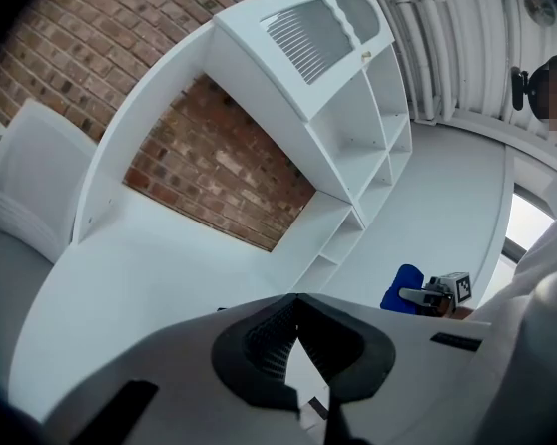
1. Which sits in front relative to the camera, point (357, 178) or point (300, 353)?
point (300, 353)
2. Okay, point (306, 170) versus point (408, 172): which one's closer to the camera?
point (306, 170)
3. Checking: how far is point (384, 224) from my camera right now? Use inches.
38.1
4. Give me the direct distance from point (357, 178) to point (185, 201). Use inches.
28.6
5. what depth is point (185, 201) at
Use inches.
21.6
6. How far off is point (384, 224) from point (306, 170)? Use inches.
31.7
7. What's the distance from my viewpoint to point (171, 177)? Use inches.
19.0
